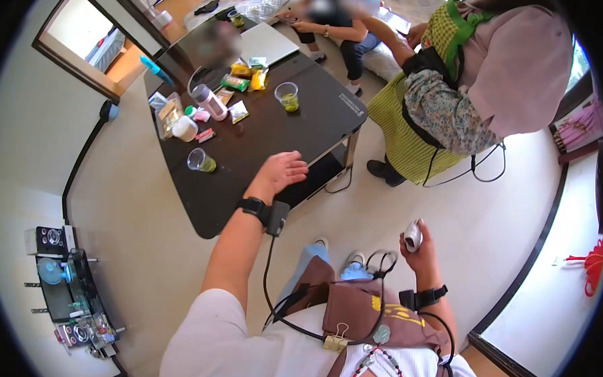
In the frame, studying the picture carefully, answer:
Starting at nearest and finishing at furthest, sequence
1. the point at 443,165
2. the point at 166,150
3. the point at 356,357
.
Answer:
the point at 356,357, the point at 443,165, the point at 166,150

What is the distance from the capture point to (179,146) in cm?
76.8

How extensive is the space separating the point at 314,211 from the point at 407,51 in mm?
999

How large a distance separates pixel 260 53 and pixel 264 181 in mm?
679

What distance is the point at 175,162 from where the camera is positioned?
0.76m

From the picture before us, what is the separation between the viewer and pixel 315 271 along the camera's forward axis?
62.9 cm

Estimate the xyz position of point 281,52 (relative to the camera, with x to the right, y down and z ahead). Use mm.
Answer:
(-84, -589, 751)

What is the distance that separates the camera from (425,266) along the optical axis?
36.3 centimetres

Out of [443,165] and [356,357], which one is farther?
[443,165]

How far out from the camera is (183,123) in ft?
2.37

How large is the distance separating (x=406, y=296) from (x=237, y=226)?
38.6 cm

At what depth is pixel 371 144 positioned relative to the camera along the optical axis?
1251 millimetres

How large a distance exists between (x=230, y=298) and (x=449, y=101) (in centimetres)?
45.0

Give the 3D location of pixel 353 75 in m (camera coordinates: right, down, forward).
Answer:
(0.299, -0.643, 1.027)

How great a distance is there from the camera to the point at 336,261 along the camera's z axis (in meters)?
1.11

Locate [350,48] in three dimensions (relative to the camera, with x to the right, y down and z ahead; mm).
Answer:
(262, -728, 877)

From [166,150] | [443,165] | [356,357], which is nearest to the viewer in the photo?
[356,357]

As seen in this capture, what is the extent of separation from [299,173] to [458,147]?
0.37m

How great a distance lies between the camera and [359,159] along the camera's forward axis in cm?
125.6

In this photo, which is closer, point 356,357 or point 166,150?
point 356,357

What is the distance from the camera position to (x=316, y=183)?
1217 millimetres

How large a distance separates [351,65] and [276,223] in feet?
3.24
